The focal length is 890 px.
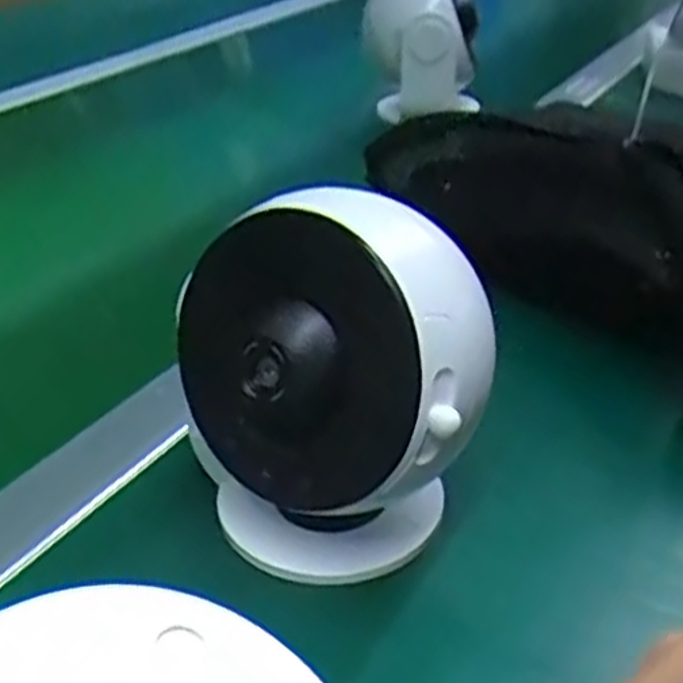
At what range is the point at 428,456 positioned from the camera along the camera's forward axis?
271 mm

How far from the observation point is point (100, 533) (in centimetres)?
31.6

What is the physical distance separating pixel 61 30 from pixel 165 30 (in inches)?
5.60

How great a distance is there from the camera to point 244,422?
0.972ft

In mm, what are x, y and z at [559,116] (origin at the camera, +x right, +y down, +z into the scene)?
(163, -167, 673)

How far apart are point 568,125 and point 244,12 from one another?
367 millimetres

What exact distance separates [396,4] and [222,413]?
18.90 inches

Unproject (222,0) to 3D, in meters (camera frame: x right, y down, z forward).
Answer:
(-0.114, -0.326, 0.876)

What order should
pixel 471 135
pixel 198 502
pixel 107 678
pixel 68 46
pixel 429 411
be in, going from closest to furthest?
pixel 107 678 < pixel 429 411 < pixel 198 502 < pixel 471 135 < pixel 68 46

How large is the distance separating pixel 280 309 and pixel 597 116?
0.44m

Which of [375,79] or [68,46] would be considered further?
[68,46]

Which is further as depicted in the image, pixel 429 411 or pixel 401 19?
pixel 401 19

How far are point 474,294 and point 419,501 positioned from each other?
0.09 m

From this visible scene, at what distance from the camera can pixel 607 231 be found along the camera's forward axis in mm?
439

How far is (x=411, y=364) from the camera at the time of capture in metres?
0.26

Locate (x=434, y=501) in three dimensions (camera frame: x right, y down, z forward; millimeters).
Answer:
(35, 60, 334)

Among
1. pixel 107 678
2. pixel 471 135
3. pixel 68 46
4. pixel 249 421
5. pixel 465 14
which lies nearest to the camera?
pixel 107 678

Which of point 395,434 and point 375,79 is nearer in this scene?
point 395,434

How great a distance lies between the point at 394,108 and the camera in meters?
0.73

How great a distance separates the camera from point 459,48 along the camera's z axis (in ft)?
2.26

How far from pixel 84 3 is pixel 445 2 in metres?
0.48

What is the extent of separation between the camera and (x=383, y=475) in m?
0.27

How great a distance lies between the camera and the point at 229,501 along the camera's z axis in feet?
1.08
